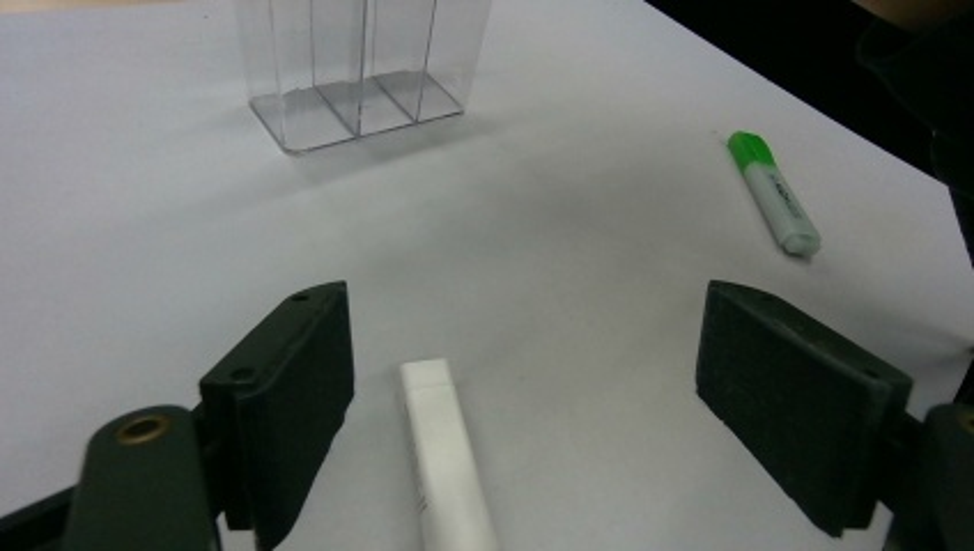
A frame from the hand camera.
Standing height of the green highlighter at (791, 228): 1.7 centimeters
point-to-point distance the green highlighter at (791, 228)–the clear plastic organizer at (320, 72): 29.6 centimeters
